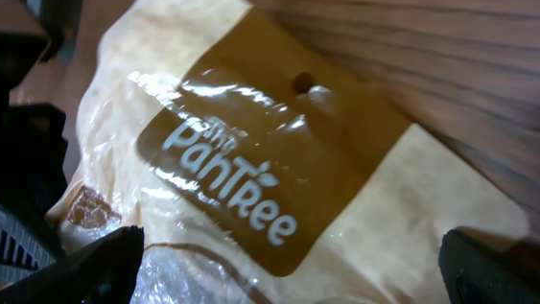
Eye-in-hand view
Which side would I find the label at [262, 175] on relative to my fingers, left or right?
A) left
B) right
A) left
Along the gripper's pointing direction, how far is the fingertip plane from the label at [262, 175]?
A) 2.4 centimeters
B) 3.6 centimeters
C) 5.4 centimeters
B) 3.6 centimeters
